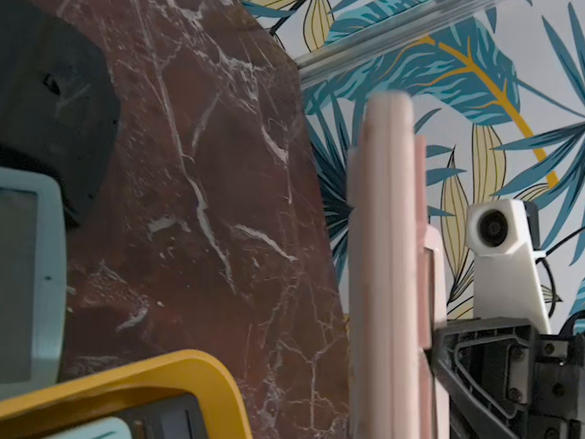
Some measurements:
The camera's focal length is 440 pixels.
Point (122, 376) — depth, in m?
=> About 0.260 meters.
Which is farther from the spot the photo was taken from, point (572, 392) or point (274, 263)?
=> Point (274, 263).
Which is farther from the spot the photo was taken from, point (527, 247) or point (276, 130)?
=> Point (276, 130).
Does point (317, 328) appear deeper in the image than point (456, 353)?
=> Yes.
